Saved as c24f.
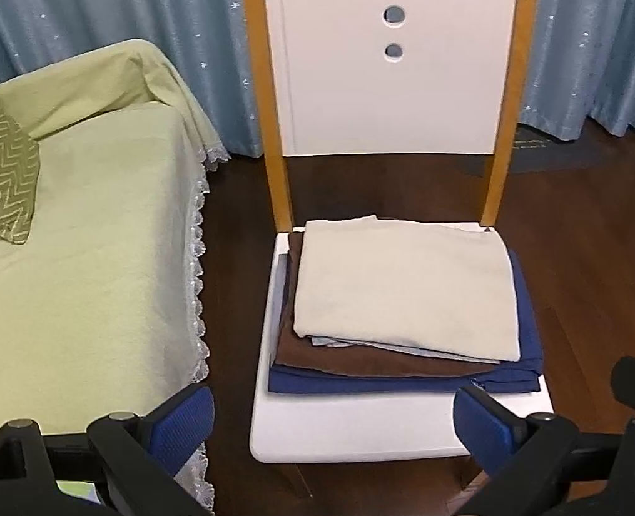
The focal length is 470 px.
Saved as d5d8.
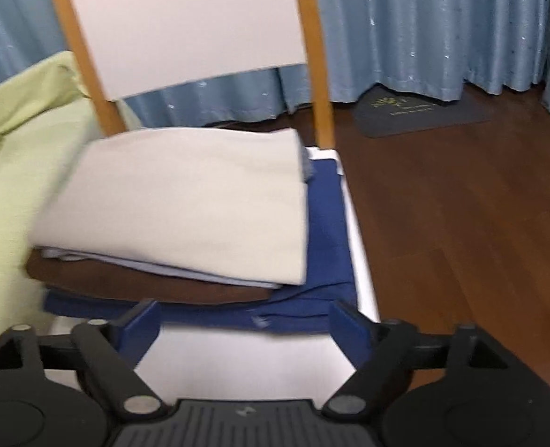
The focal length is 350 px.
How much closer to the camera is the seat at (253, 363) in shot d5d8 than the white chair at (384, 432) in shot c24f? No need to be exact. 23 centimetres
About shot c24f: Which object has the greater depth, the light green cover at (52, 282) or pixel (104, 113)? pixel (104, 113)
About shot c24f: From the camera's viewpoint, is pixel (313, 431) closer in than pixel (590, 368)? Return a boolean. true
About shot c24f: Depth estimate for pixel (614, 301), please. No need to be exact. 111 centimetres
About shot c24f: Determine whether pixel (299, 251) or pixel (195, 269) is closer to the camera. pixel (299, 251)
